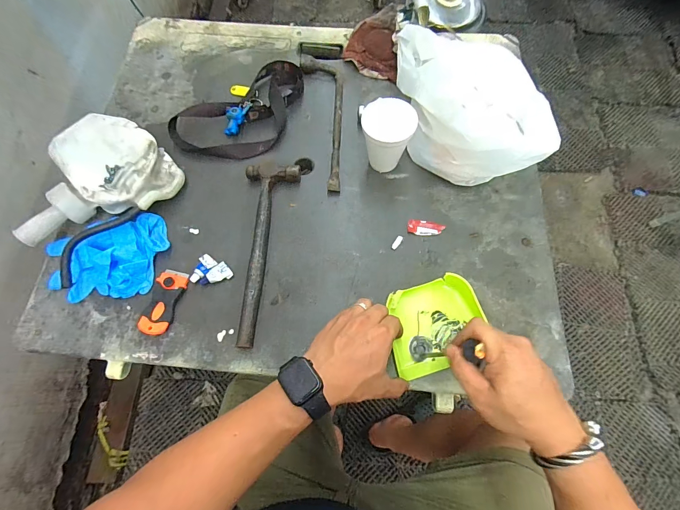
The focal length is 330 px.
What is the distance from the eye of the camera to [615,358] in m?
1.043

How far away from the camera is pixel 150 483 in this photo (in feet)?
0.934

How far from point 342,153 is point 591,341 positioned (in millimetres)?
1033

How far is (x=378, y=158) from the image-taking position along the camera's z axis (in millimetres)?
538

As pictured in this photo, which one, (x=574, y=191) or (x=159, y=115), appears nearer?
(x=159, y=115)

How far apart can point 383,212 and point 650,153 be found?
144.0 cm

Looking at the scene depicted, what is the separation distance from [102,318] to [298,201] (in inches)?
13.36

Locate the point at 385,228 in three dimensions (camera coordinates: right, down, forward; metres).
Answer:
(0.070, -0.041, 0.510)

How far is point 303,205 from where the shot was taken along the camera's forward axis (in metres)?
0.535

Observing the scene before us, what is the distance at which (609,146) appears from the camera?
1330mm

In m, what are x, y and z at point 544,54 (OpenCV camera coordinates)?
(0.951, -0.938, 1.571)

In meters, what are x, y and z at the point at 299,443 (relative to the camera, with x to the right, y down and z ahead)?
(-0.066, 0.304, 0.519)

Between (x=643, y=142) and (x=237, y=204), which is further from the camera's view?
(x=643, y=142)

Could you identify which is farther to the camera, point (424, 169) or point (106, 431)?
point (106, 431)

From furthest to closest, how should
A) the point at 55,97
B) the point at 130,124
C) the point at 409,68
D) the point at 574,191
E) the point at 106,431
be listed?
the point at 574,191
the point at 106,431
the point at 55,97
the point at 130,124
the point at 409,68

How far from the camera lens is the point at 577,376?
40.76 inches

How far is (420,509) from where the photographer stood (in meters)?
0.454

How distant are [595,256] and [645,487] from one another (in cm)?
70.0

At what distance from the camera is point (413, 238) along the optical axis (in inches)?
19.80

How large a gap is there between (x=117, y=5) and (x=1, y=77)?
1.678 ft

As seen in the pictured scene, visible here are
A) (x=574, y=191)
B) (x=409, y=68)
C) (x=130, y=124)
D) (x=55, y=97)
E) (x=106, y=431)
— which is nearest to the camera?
(x=409, y=68)

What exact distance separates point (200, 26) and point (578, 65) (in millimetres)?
1648

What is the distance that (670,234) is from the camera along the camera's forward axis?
120.2cm
